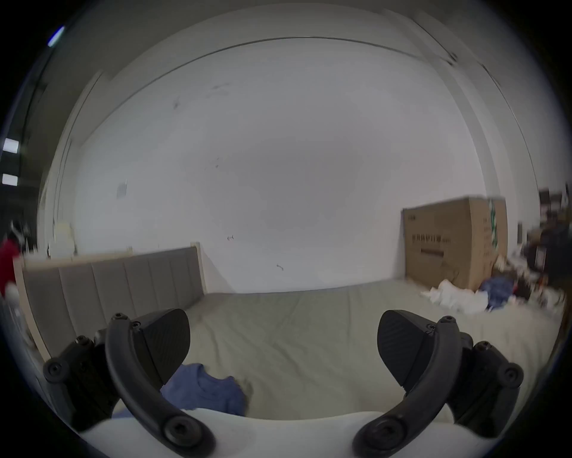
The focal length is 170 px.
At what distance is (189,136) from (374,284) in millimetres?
1860

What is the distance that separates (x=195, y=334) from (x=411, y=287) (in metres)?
1.16

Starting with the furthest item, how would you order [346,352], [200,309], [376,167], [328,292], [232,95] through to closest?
[232,95] → [376,167] → [328,292] → [200,309] → [346,352]

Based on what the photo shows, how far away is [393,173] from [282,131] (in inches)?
35.08

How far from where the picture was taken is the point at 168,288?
74.1 centimetres

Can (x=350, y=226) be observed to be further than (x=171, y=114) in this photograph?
No

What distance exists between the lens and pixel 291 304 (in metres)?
0.87

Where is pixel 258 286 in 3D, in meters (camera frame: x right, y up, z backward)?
(-0.191, -0.400, -1.136)

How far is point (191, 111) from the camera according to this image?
3.908 ft

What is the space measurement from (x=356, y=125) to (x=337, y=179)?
487 mm

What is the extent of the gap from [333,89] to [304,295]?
1639mm

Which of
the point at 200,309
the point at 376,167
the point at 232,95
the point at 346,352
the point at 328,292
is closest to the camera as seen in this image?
the point at 346,352

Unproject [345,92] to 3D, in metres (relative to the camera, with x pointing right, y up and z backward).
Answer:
(0.505, 1.170, -1.076)

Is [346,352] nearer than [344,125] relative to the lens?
Yes

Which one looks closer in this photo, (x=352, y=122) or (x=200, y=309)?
(x=200, y=309)

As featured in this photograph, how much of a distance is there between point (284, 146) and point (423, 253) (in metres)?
1.19

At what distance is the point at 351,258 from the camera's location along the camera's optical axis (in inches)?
42.82

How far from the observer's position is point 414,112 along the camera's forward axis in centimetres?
100.5

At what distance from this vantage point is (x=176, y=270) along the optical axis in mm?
843

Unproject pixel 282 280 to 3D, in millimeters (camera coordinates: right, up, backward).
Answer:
(-25, -349, -1124)

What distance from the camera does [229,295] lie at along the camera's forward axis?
3.557ft

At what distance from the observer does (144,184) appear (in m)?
1.22

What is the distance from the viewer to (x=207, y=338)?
544 mm
